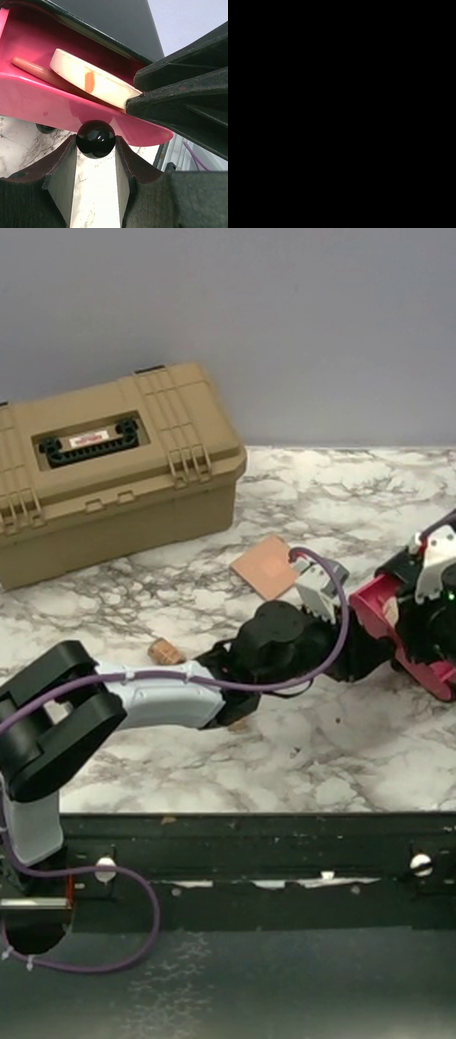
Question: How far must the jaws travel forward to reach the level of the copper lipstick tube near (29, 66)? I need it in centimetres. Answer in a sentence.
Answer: The copper lipstick tube near (29, 66) lies ahead of the gripper tips, along the gripper axis, by 4.4 cm.

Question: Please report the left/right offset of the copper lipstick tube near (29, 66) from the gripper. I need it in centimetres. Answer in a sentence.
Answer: The TCP must translate sideways to align with the copper lipstick tube near (29, 66), by 5.3 cm left.

